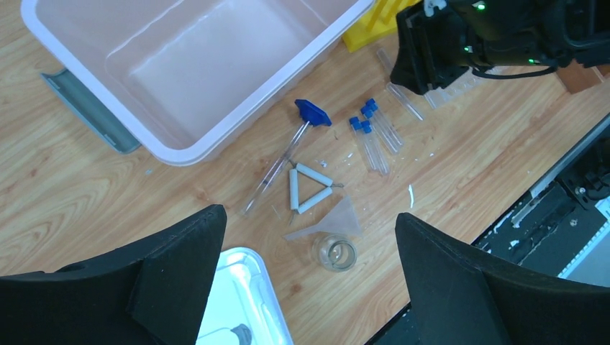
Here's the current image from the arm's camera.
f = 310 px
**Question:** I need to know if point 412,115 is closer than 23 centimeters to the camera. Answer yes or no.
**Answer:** No.

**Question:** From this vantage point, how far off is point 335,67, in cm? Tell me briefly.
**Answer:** Relative to the camera, point 335,67 sits at a depth of 46.2 centimeters.

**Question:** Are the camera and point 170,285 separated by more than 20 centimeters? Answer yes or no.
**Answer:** No.

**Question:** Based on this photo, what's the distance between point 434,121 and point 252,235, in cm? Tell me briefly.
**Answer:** From point 434,121 to point 252,235 it is 31.6 centimeters.

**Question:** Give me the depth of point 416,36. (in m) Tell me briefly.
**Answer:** Point 416,36 appears at a camera distance of 0.335 meters.

